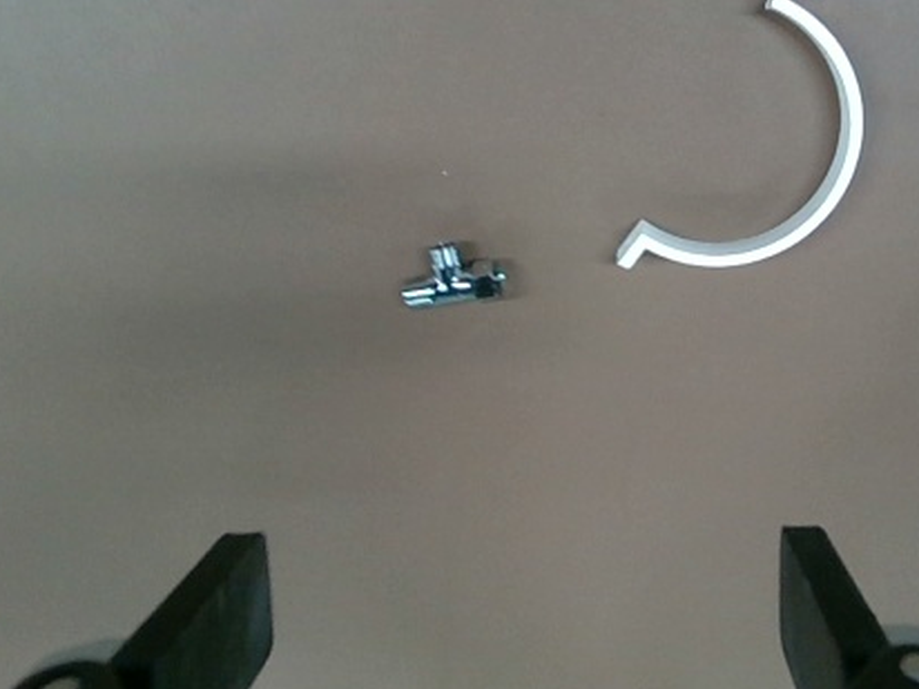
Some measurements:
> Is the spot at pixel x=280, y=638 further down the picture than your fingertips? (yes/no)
yes
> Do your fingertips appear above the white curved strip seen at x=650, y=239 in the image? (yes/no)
no
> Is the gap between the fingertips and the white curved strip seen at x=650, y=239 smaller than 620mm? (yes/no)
yes
